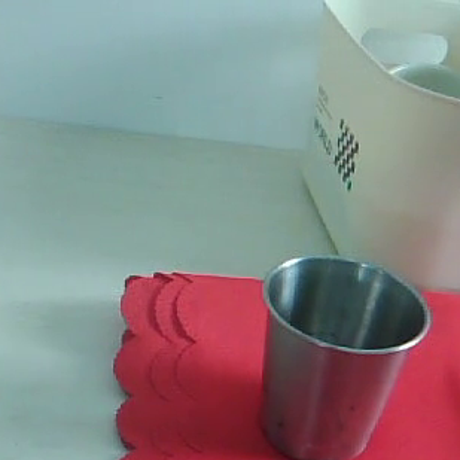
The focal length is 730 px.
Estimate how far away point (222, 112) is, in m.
0.639
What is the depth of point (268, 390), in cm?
34.2
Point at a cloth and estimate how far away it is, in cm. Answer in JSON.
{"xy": [192, 395], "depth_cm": 37.8}
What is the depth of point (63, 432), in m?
0.355
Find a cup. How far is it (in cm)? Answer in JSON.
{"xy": [341, 358], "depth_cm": 29.8}
